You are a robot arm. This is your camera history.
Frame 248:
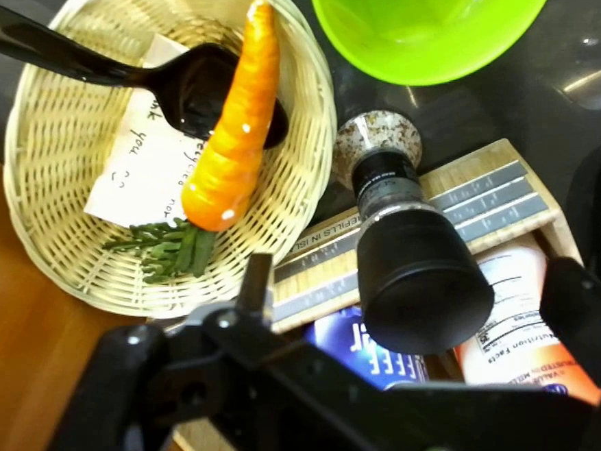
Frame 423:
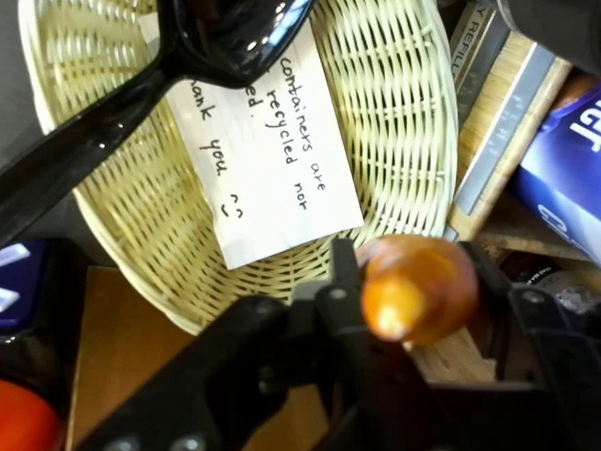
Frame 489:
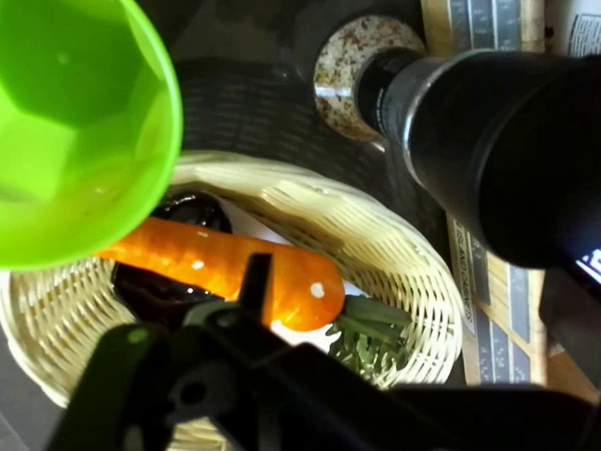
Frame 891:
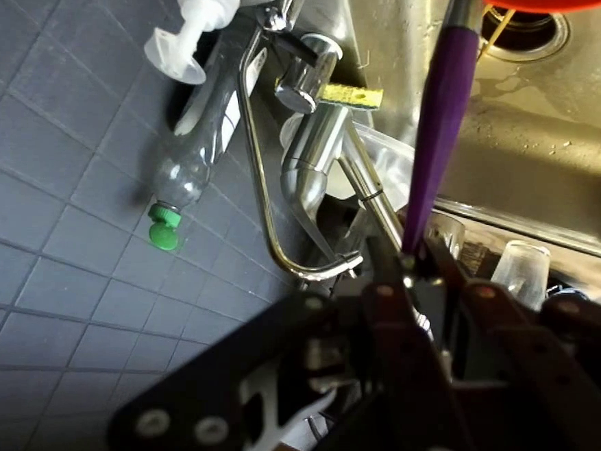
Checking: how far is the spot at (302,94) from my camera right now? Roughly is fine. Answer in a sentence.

It's roughly 481 millimeters from the lens.

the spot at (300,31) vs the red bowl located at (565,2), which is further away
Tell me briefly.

the spot at (300,31)

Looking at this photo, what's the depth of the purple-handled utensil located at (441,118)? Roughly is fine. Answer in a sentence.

The camera is 138 millimeters from the purple-handled utensil located at (441,118).

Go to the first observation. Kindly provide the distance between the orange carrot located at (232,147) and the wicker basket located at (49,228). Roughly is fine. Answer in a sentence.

I'd say 138 millimeters.

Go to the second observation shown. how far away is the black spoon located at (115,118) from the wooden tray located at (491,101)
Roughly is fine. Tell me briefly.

roughly 173 millimeters

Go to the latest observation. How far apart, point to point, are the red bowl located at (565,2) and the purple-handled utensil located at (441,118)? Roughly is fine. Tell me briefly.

roughly 188 millimeters

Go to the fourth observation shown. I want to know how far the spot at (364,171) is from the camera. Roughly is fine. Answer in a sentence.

It's 605 millimeters away.

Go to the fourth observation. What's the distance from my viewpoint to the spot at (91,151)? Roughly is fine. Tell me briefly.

443 millimeters.

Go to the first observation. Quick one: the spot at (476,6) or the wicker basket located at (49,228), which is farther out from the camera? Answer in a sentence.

The wicker basket located at (49,228) is further away.

